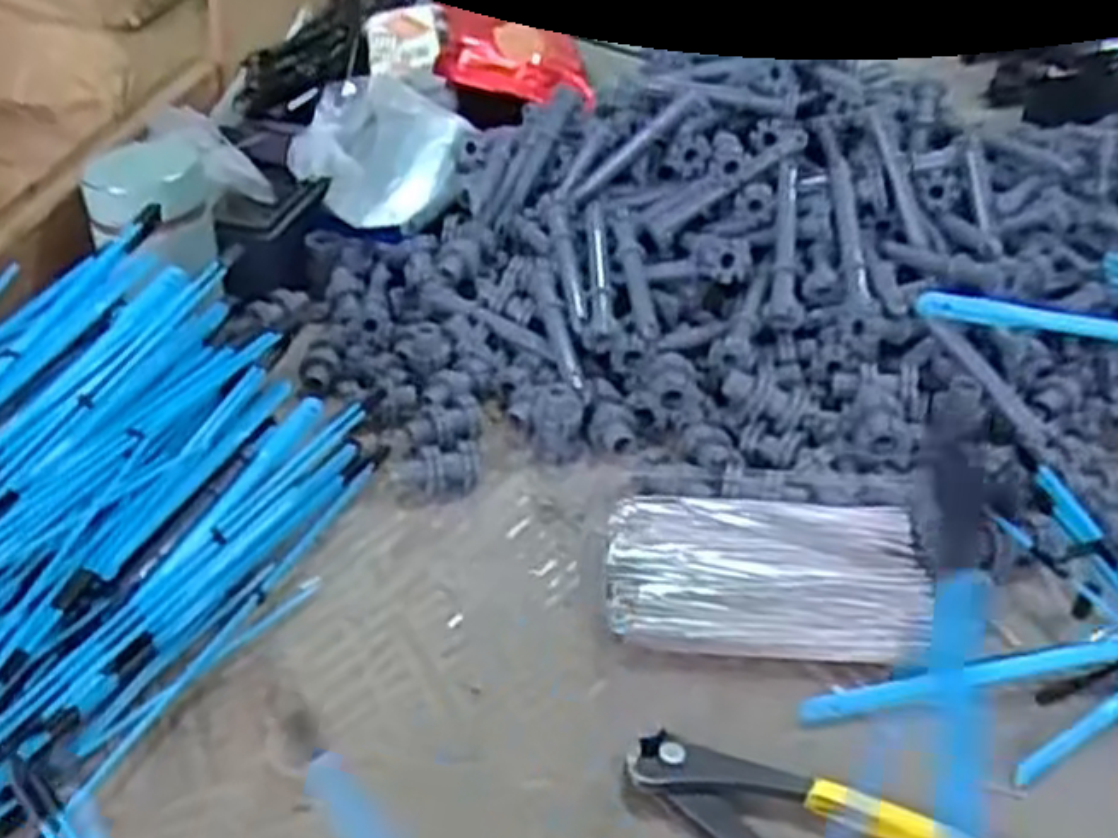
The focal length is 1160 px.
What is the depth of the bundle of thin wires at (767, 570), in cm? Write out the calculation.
Edges: (604, 572), (930, 588)
Physical size ~ 13.9 cm
Size in pixels = sqrt((930 - 604)**2 + (588 - 572)**2) = 326 px
Depth = focal length * physical size / size in pixels = 1160 * 13.9 / 326 = 49.5 cm
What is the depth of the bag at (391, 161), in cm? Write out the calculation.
Edges: (315, 107), (448, 193)
Physical size ~ 9.7 cm
Size in pixels = sqrt((448 - 315)**2 + (193 - 107)**2) = 158 px
Depth = focal length * physical size / size in pixels = 1160 * 9.7 / 158 = 71.2 cm
